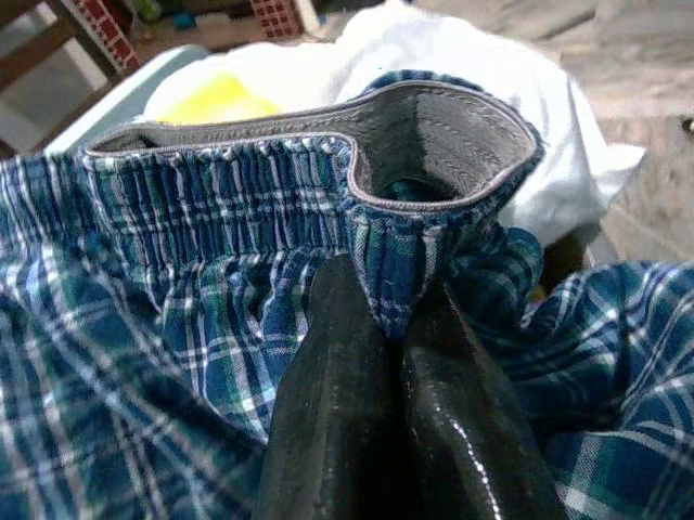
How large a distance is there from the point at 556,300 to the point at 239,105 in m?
0.170

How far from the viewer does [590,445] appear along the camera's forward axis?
0.100m

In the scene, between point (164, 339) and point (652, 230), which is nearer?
point (164, 339)

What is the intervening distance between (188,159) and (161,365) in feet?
0.174

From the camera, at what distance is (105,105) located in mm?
336

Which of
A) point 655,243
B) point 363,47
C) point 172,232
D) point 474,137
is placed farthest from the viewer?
point 655,243

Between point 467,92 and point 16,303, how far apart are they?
12.9cm

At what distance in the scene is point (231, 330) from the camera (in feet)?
0.363

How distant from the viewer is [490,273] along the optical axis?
11.7cm

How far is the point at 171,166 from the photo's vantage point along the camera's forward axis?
11.1 cm

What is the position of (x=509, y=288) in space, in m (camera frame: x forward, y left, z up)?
(0.118, -0.042, -0.008)

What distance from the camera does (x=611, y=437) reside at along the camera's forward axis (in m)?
0.101

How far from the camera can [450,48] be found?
0.712ft

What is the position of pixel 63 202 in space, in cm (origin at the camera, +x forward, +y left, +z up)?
(12.8, 8.3, 1.6)

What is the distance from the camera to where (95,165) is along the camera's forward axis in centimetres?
11.5

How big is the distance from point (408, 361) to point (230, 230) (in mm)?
70

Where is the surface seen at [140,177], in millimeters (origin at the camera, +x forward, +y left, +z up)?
(113, 54, 21)

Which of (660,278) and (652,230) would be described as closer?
(660,278)

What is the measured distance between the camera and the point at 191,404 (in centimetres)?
11.0

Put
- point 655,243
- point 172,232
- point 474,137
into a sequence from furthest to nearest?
point 655,243 > point 172,232 > point 474,137

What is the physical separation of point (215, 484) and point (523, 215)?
0.511 ft

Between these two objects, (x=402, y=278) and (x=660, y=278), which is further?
(x=660, y=278)
